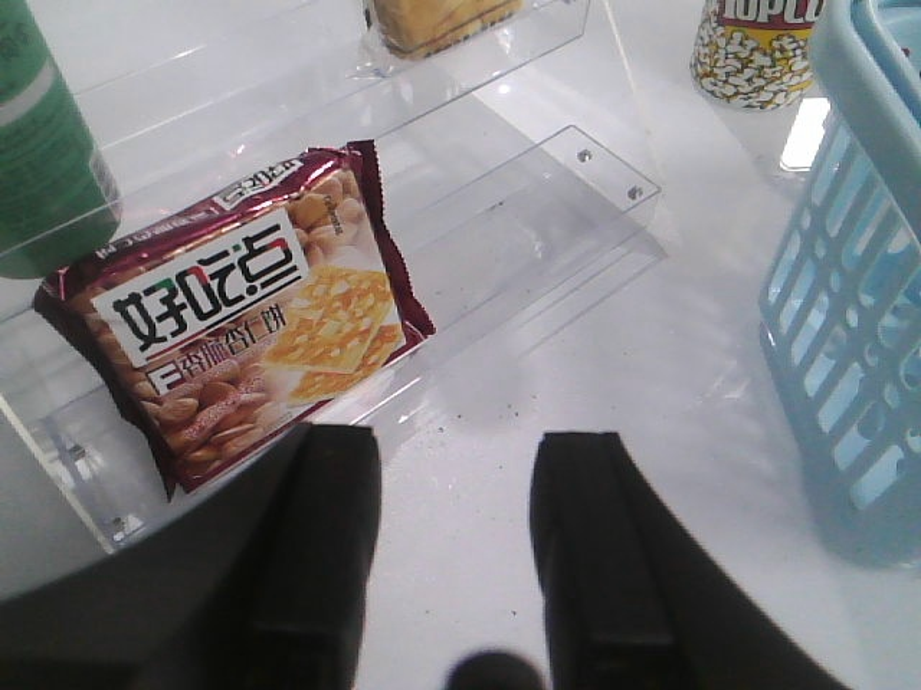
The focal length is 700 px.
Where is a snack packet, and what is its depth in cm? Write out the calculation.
Position in the image: (228, 316)
Edges: (110, 389), (385, 227)
Size in the image = √((385 - 110)² + (389 - 227)²) = 319 px
Physical size ≈ 13.4 cm
Depth = focal length · physical size / size in the image = 700 · 13.4 / 319 = 29.4 cm
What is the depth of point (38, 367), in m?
0.383
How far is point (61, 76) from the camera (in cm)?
26.1
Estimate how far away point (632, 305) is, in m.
0.414
